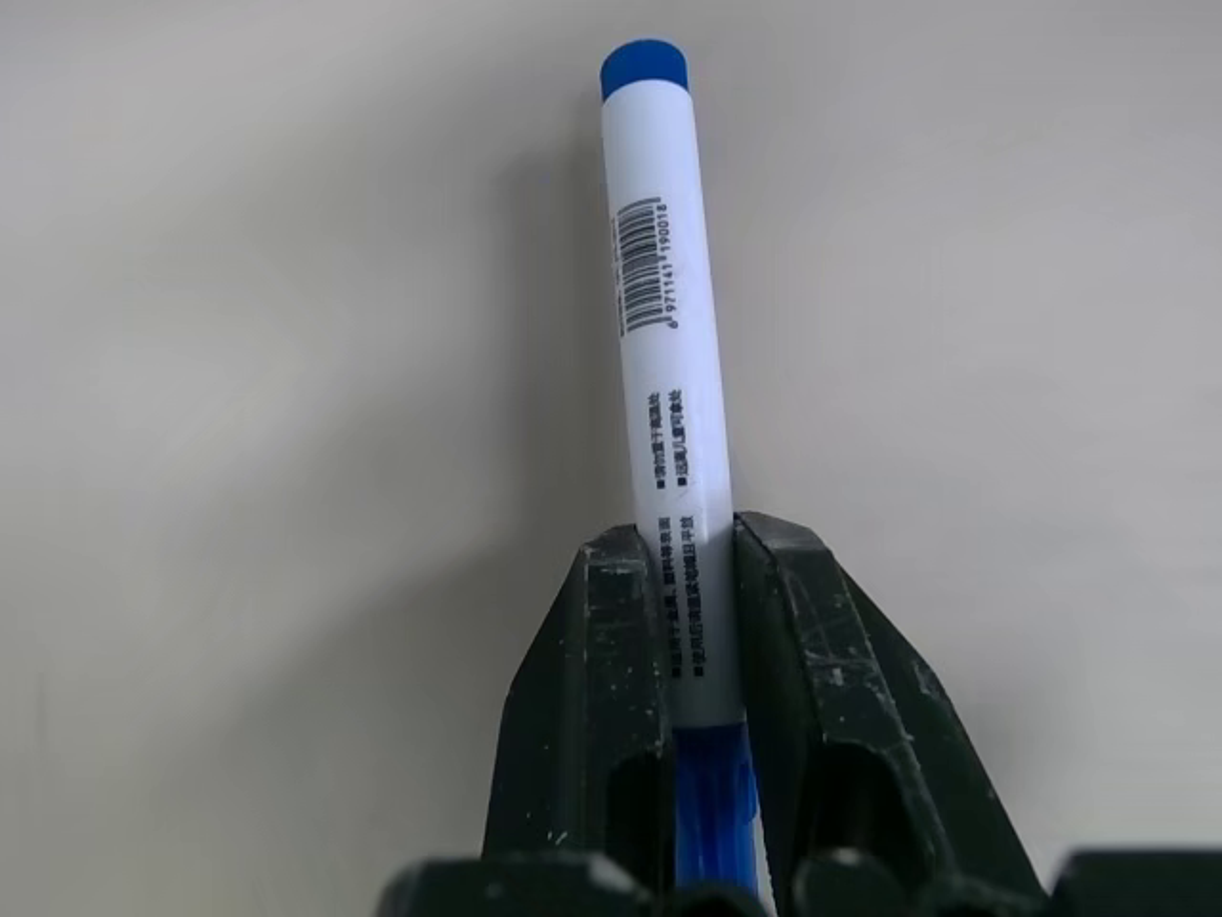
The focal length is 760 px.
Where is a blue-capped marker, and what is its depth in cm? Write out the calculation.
Position in the image: (663, 285)
Edges: (633, 470), (728, 462)
Size in pixels = √((728 - 633)² + (470 - 462)²) = 95 px
Actual size ≈ 1.2 cm
Depth = focal length × actual size / size in pixels = 760 × 1.2 / 95 = 9.6 cm
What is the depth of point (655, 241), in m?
0.101
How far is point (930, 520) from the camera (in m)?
0.114
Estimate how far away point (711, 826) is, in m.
0.087
